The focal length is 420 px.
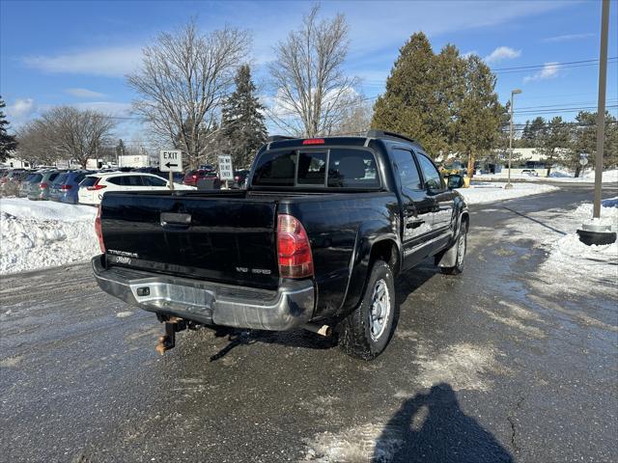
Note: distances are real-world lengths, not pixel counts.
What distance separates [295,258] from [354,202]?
2.93ft

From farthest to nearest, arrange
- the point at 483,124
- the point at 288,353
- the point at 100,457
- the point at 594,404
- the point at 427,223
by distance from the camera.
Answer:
the point at 483,124, the point at 427,223, the point at 288,353, the point at 594,404, the point at 100,457

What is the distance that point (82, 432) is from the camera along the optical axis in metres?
2.87

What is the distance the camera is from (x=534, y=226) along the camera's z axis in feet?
44.1

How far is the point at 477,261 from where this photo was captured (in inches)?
328

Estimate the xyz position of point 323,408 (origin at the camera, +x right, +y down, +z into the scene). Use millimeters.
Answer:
(111, 1319, 3137)

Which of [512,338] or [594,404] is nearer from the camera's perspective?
[594,404]

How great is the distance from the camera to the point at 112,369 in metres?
3.75

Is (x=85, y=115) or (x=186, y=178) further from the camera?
(x=85, y=115)

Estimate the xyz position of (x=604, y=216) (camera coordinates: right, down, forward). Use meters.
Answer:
(9.65, -0.49, 13.73)

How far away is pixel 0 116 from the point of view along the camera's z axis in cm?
5119

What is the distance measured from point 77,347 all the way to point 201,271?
207 cm

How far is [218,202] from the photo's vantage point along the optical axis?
298cm

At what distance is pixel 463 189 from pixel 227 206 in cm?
2995

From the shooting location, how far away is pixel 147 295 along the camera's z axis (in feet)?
10.8

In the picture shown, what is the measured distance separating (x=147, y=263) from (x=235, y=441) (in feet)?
5.15

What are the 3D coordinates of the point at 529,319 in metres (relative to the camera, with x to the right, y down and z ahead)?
(2.67, 1.07, 5.09)

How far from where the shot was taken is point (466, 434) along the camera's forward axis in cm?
283

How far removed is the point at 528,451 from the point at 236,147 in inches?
1344

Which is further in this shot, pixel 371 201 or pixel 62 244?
pixel 62 244

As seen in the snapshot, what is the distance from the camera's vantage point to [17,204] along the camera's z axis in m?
12.1

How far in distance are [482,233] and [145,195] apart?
35.1ft

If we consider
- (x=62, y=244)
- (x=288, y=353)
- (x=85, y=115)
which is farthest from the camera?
(x=85, y=115)
